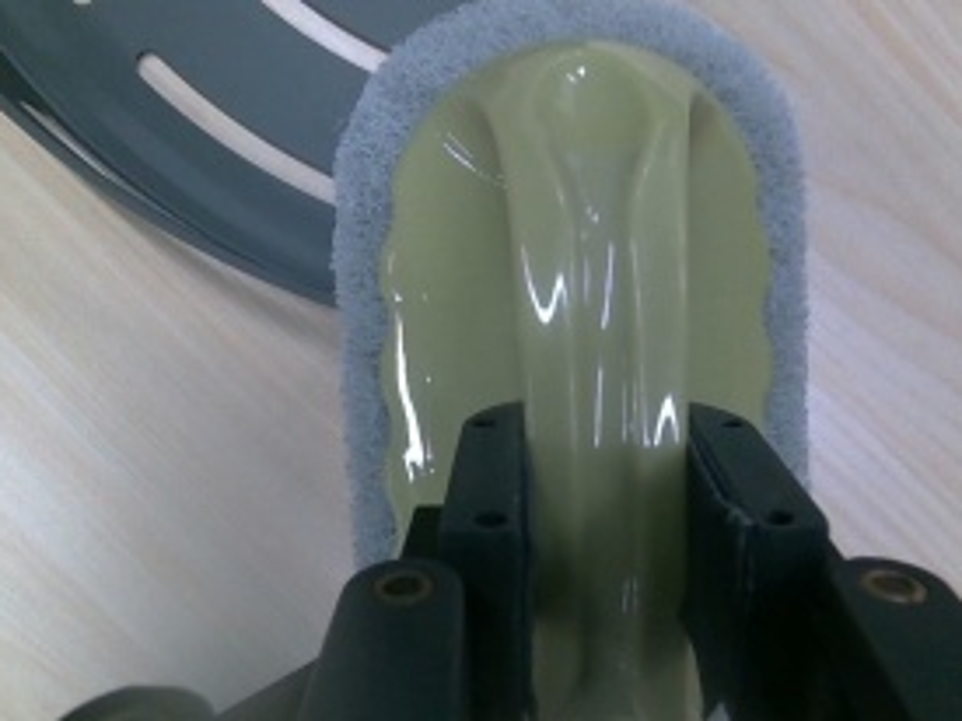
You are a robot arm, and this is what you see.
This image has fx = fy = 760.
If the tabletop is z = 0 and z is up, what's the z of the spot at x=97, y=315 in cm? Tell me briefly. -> Measured up from the tabletop, the spot at x=97, y=315 is at 0.0 cm.
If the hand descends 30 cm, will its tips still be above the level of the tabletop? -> no
